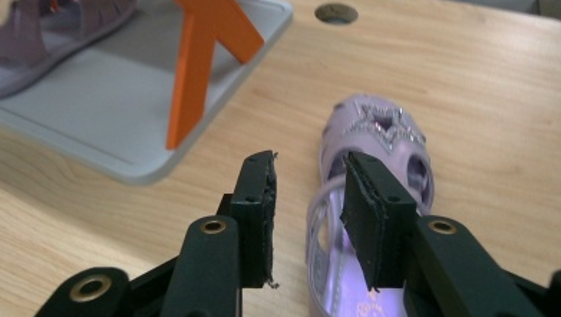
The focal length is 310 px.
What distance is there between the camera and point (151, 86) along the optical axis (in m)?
0.264

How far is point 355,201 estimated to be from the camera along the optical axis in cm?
9.0

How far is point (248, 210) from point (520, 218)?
0.670 feet

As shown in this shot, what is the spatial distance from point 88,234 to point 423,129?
248 millimetres

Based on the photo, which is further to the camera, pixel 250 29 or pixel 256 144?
pixel 250 29

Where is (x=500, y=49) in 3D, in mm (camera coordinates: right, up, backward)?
(220, 109, -307)

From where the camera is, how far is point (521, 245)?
0.612 feet

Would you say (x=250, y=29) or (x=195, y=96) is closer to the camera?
(x=195, y=96)

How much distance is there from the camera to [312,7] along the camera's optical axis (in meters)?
0.357

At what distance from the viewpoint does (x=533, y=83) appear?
0.903ft

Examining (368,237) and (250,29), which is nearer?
(368,237)

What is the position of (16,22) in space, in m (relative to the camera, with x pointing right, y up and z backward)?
(-0.213, 0.110, -0.250)

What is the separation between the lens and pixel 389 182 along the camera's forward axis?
0.082 metres

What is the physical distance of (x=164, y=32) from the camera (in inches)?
12.33

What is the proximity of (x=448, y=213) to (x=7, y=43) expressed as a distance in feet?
1.175

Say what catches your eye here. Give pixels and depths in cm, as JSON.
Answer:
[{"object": "sandal", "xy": [380, 128], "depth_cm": 19.2}]

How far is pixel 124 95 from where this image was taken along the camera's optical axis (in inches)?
10.13

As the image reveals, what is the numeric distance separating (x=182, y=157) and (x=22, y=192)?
0.109 m
